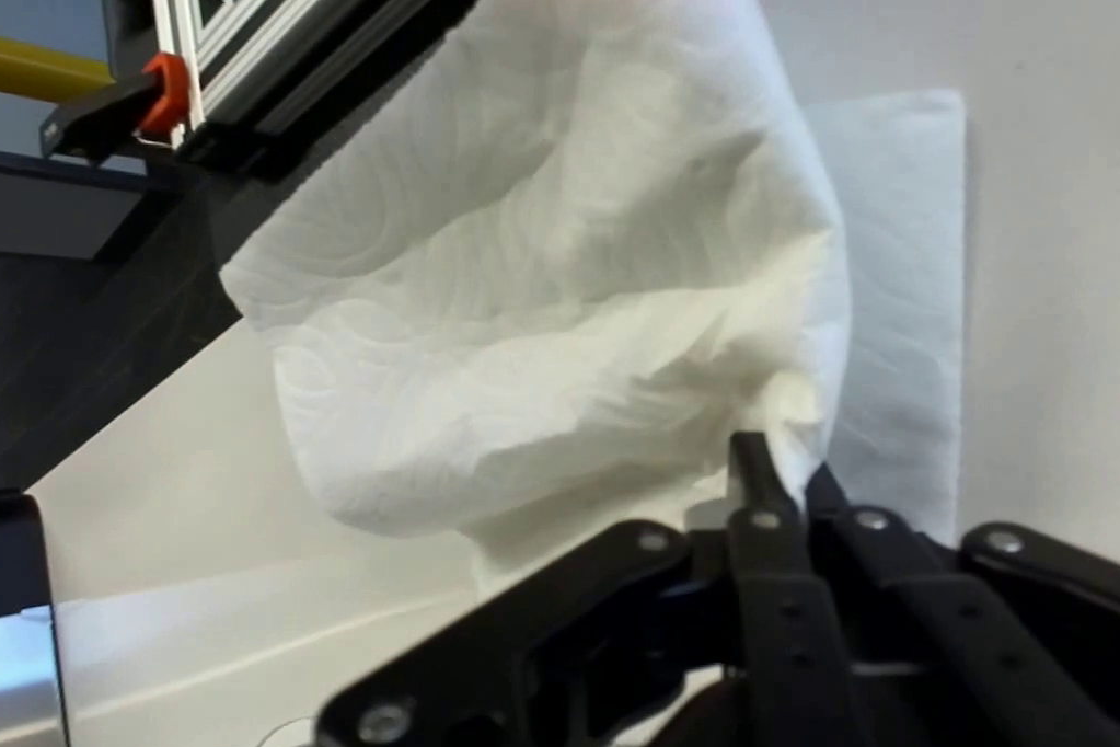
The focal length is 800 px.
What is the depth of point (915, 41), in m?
0.17
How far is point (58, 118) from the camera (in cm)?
42.2
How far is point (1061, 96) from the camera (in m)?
0.15
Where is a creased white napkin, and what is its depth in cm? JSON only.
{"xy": [541, 287], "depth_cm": 18.5}
